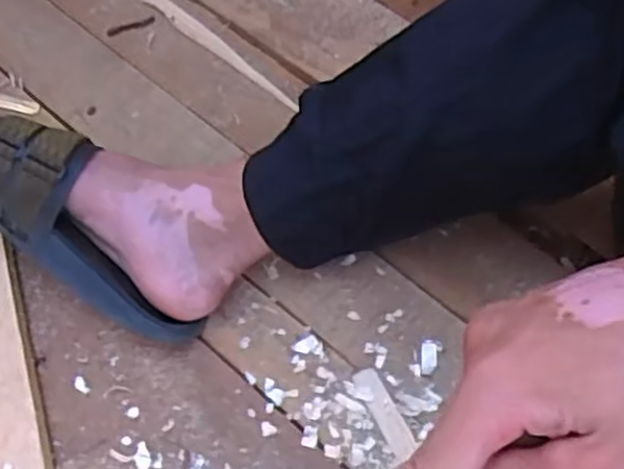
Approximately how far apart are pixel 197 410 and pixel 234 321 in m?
0.08

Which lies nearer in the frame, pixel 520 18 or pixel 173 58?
pixel 520 18

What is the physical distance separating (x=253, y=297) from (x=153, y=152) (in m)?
0.18

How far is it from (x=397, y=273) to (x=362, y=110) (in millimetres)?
167

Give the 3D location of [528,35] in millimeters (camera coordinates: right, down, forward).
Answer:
(126, -116, 448)

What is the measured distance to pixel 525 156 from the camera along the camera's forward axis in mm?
490

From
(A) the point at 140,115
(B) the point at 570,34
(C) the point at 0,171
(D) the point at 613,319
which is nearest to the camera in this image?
(D) the point at 613,319

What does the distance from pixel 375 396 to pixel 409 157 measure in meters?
0.20

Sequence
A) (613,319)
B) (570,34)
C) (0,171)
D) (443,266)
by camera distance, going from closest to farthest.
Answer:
(613,319), (570,34), (0,171), (443,266)

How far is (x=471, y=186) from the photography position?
0.52m

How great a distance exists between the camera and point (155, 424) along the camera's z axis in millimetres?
597

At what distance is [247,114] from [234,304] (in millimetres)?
191

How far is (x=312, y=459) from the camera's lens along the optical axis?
579 millimetres

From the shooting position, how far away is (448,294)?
63.1cm

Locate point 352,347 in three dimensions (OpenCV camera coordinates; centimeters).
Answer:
(3.2, 9.0, 61.7)

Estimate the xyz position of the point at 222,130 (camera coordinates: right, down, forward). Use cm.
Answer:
(-8.4, -9.7, 73.1)

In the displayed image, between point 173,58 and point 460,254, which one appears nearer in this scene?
point 460,254

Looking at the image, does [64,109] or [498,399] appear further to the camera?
[64,109]

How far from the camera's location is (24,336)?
623mm

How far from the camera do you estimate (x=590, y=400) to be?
0.24 meters

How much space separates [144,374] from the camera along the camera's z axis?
0.62m

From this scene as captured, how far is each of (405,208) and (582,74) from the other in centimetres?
15.7

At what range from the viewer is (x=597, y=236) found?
25.79 inches
